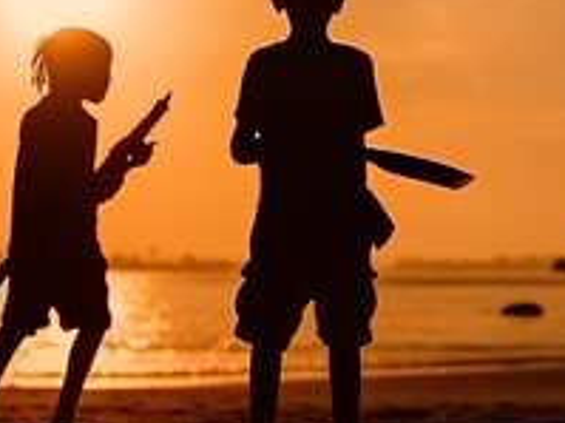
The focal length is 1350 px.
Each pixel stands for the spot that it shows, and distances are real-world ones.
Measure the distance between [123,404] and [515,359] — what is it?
12.3m

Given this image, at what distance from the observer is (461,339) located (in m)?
30.1

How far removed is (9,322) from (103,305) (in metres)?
0.41

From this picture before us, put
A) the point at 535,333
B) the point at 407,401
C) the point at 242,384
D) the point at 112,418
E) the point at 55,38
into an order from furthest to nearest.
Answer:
the point at 535,333 > the point at 242,384 > the point at 407,401 > the point at 112,418 > the point at 55,38

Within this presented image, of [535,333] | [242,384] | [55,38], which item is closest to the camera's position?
[55,38]

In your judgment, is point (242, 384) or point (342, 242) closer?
point (342, 242)

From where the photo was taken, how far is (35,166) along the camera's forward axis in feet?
17.5

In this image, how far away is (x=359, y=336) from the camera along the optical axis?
4.29 meters

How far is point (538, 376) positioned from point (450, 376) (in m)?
1.41

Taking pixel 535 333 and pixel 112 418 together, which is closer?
pixel 112 418

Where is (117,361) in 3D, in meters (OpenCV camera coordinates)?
(-2.81, 2.56, 22.91)

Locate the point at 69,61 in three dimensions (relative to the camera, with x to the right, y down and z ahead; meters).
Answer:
(-0.85, -0.60, 5.30)

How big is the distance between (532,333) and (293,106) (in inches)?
1138

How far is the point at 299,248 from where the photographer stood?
428 centimetres

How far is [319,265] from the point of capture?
4281 mm

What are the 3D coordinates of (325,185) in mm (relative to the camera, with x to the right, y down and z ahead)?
(131, -82, 4288)

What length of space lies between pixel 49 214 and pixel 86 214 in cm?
15

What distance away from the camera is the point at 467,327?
36.3m

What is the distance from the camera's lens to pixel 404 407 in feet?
31.7

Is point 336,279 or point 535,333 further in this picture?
point 535,333

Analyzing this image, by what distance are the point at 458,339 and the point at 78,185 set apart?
25472 millimetres

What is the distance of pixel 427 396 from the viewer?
12284 mm

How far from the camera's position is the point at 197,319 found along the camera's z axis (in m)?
50.1
